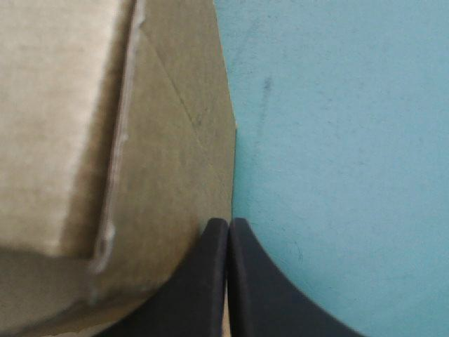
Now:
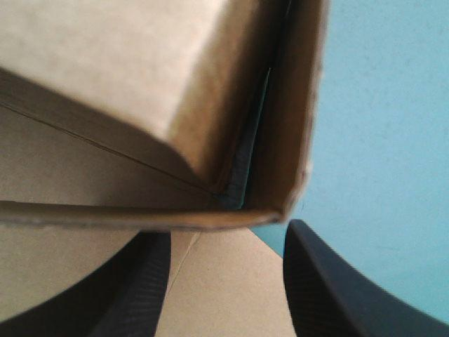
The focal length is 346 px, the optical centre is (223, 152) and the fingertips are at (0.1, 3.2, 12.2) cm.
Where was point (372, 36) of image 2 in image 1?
[321, 71]
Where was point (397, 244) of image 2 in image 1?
[409, 271]
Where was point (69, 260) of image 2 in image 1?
out of view
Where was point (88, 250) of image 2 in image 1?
out of view
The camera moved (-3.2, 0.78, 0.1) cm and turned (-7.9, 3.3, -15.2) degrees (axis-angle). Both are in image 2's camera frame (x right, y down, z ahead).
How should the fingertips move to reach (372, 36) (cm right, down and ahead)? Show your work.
Match in image 1: (321, 71)
Lens distortion: small
Without the rotation = (321, 71) rotated by (7.9, -3.3, 15.2) degrees = (328, 48)
Shift in x = 328 - 372 = -44 px
Pixels from centre = 328 - 223 = 105 px
Depth = (focal length * move right - pixels from centre * move ahead) / shift = (346 * (-3.2) - 105 * 0.1) / (-44) = (-1107.2 - 10.5) / (-44) = -1117.7 / (-44) = 25.4 cm
Right of the camera ~ 10.9 cm
Down from the camera ~ -8.4 cm
Offset = (right, down, depth) - fingertips = (10.9, -8.4, 25.4) - (0.1, 3.2, 12.2) = (10.8, -11.6, 13.2) cm
Between the fingers? no
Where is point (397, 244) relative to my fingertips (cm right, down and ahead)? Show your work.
Match in image 1: (409, 271)
Lens distortion: small
Without the rotation = (409, 271) rotated by (7.9, -3.3, 15.2) degrees = (348, 256)
Shift in x = 348 - 397 = -49 px
Pixels from centre = 348 - 223 = 125 px
Depth = (focal length * move right - pixels from centre * move ahead) / shift = (346 * (-3.2) - 125 * 0.1) / (-49) = (-1107.2 - 12.5) / (-49) = -1119.7 / (-49) = 22.9 cm
Right of the camera = (x - centre x) * depth / focal length = (397 - 223) * 22.9 / 346 = 11.5 cm
Down from the camera = (y - centre y) * depth / focal length = (244 - 152) * 22.9 / 346 = 6.1 cm
Offset = (right, down, depth) - fingertips = (11.5, 6.1, 22.9) - (0.1, 3.2, 12.2) = (11.4, 2.9, 10.7) cm
Between the fingers? no
